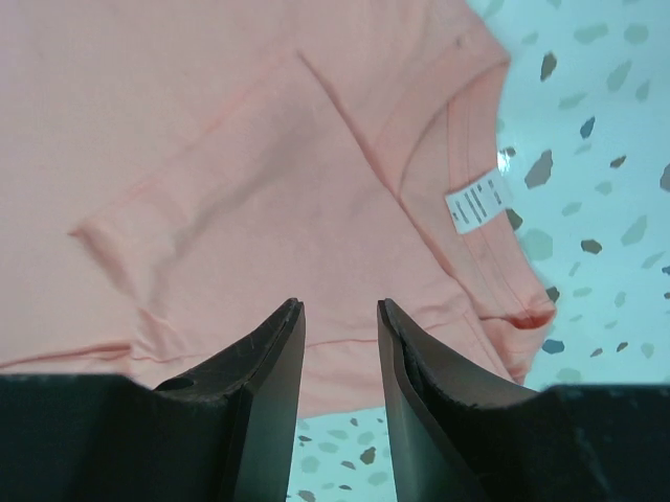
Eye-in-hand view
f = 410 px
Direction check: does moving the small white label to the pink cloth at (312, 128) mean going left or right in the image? left
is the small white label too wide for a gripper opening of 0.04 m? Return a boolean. False
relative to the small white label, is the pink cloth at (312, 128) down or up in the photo up
